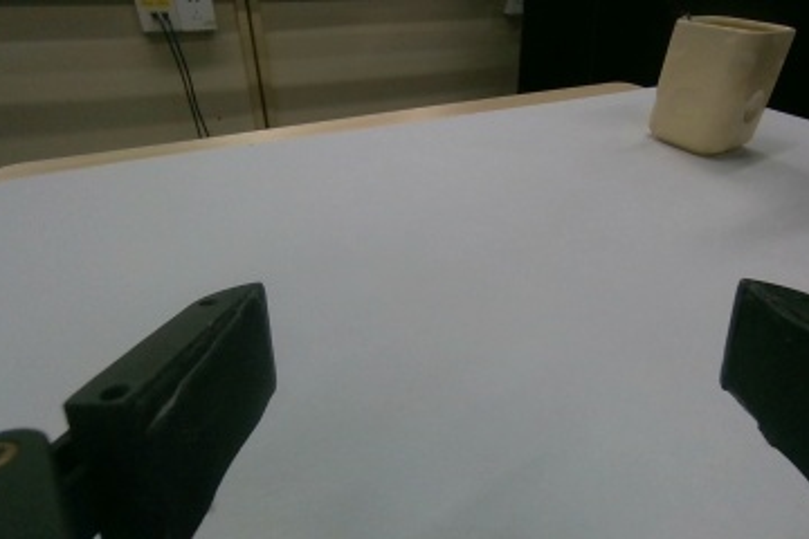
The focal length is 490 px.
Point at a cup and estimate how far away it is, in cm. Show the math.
Position in the image: (724, 57)
Endpoints: (663, 67), (766, 97)
Apparent size = √((766 − 663)² + (97 − 67)²) = 107 px
Real size ≈ 9.6 cm
Distance from the camera = focal length × real size / apparent size = 490 × 9.6 / 107 = 44.0 cm
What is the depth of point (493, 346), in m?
0.23
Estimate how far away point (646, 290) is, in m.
0.28
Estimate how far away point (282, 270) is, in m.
0.28
